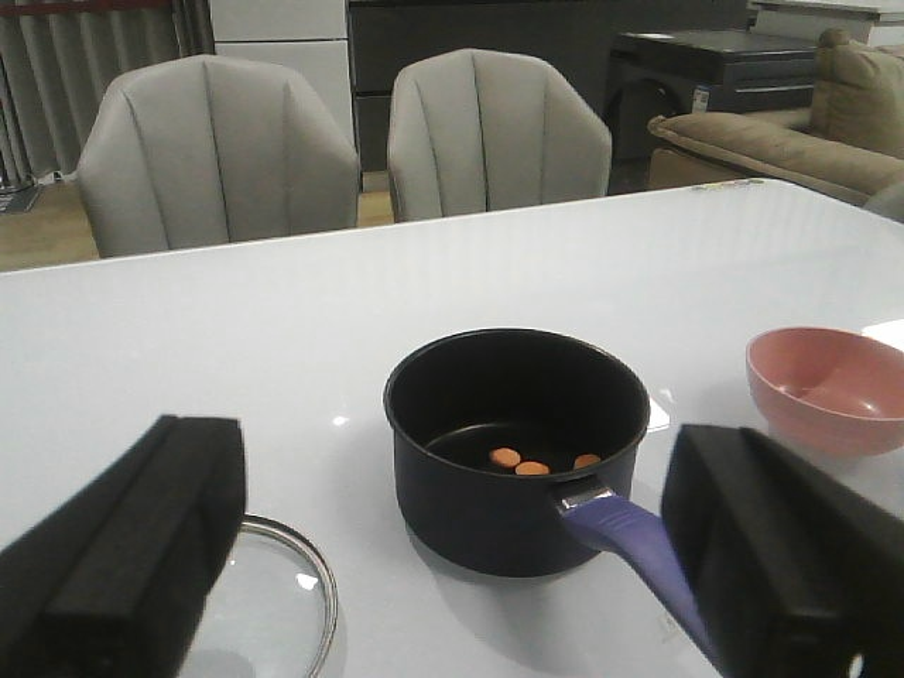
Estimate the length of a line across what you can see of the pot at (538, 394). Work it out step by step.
Actual size ≈ 13.7 cm
Opposite edges: (416, 534), (630, 482)
Size in the image = √((630 − 416)² + (534 − 482)²) = 220 px
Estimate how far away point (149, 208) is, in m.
1.267
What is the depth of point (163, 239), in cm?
129.8
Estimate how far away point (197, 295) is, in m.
0.774
